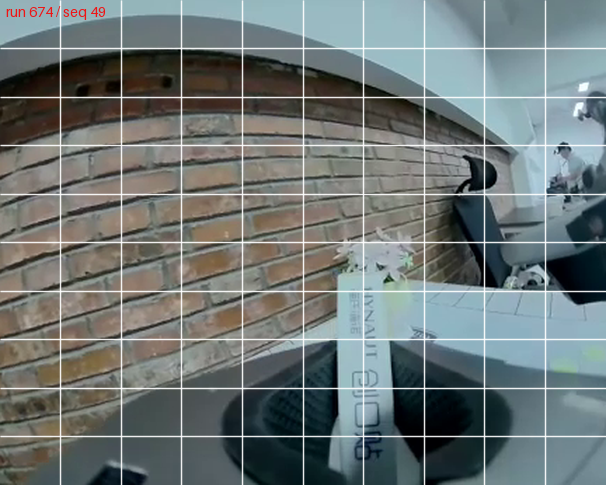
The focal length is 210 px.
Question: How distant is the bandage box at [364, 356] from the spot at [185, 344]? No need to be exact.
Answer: About 0.45 meters, straight-line.

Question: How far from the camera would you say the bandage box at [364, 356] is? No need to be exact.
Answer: The camera is 0.08 meters from the bandage box at [364, 356].

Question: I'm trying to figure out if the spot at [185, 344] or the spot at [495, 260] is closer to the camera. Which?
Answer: The spot at [185, 344] is closest.

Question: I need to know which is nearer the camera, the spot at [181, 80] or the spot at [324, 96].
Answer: The spot at [181, 80].

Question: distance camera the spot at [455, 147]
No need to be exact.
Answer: Looks like 0.93 meters.

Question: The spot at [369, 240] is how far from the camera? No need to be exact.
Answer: I'd say 0.61 meters.

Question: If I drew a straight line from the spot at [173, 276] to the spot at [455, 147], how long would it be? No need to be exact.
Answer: Looks like 1.35 meters.

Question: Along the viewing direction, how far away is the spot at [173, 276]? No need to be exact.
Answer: Roughly 0.40 meters.

